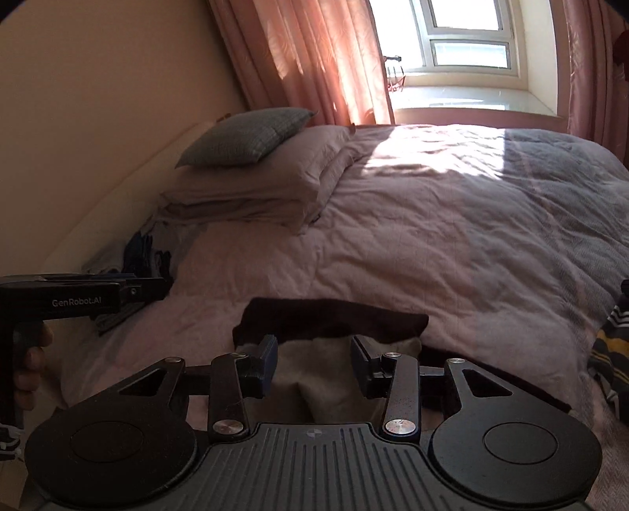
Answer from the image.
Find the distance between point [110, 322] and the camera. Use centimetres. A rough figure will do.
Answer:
It's roughly 78 cm from the lens.
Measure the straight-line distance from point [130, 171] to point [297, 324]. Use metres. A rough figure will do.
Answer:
Looks like 1.18 m.
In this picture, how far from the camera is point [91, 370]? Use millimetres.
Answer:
The depth is 673 mm.
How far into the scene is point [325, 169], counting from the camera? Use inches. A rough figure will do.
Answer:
I'd estimate 34 in.
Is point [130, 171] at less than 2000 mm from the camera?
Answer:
yes
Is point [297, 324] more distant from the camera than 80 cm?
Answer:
no
